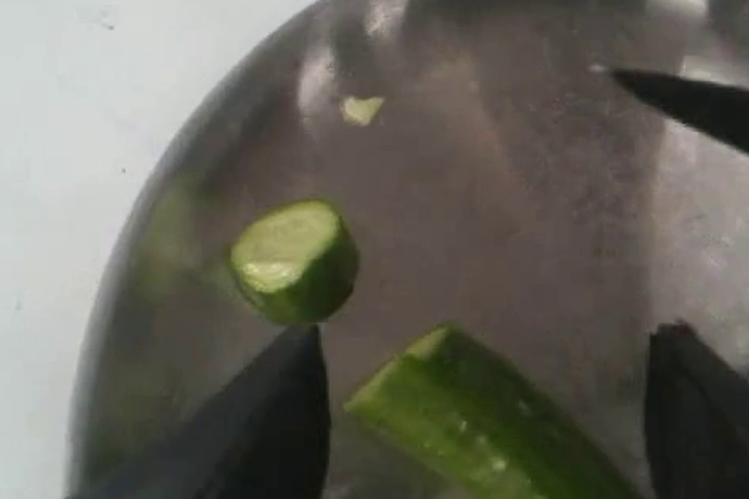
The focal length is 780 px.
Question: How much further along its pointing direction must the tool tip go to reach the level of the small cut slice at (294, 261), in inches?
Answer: 2.1 inches.

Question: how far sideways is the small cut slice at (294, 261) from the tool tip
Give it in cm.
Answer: Left: 4.2 centimeters.

